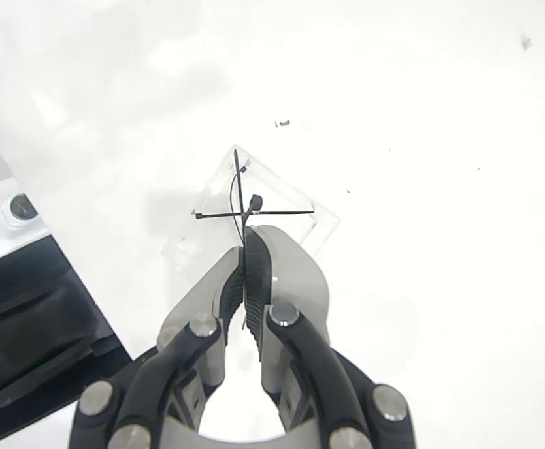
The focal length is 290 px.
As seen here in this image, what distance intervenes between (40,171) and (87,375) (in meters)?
0.525

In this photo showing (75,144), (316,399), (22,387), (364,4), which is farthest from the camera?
(22,387)

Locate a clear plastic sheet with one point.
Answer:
(285, 190)

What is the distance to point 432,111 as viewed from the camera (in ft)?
0.863

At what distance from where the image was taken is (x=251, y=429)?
0.819 ft

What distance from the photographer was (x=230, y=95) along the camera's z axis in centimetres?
24.2

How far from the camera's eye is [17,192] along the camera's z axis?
1.662ft

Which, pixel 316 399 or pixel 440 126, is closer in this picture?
pixel 316 399

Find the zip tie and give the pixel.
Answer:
[239,183]

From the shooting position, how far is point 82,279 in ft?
0.751

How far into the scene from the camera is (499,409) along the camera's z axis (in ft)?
0.905

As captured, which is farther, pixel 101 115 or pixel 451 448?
pixel 451 448

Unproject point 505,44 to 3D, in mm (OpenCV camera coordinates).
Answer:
(184, -143, 268)

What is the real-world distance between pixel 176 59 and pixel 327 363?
25.0 cm

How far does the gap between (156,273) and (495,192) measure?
29.6 cm

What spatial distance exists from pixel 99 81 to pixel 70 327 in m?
0.557

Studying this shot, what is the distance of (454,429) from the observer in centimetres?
27.2

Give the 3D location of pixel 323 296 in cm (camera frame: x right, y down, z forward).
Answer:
(1.7, 2.5, 10.1)

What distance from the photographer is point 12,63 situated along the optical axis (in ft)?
0.716
